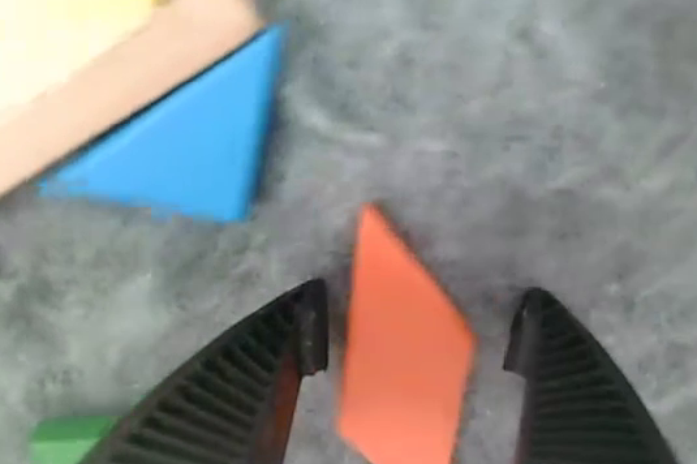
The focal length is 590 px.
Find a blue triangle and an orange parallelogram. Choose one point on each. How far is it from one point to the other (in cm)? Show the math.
Blue triangle: at (184, 149), depth ≈ 10.0 cm
Orange parallelogram: at (403, 357), depth ≈ 12.1 cm
Offset across the image ≈ 5.6 cm
Depth offset = 12.1 - 10.0 = 2.1 cm
Total distance = sqrt(offset across the image^2 + depth offset^2) = sqrt(5.6^2 + 2.1^2) = 6.0 cm
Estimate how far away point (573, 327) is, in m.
0.108
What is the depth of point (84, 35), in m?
0.096
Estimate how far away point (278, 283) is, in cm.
11.9
